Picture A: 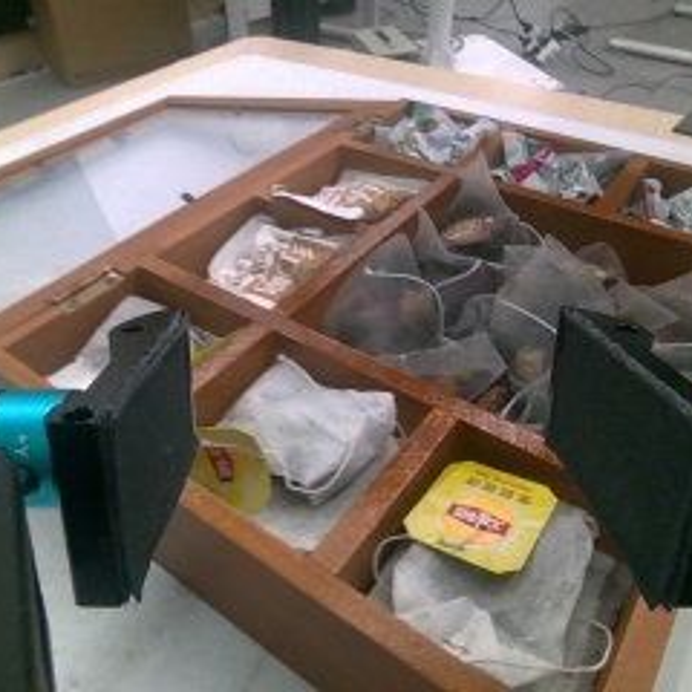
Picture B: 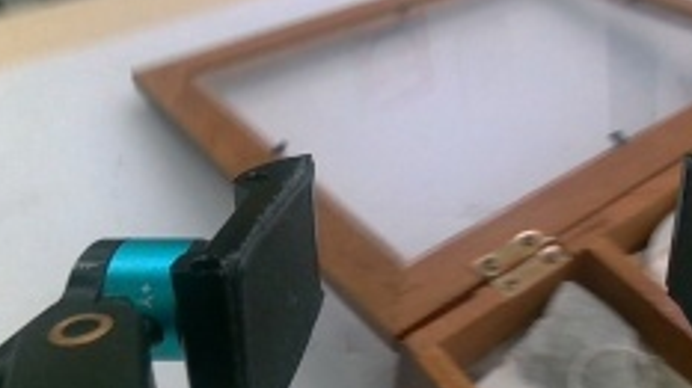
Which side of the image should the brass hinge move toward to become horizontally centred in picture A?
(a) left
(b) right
(b) right
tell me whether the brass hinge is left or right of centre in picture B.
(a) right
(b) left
(a) right
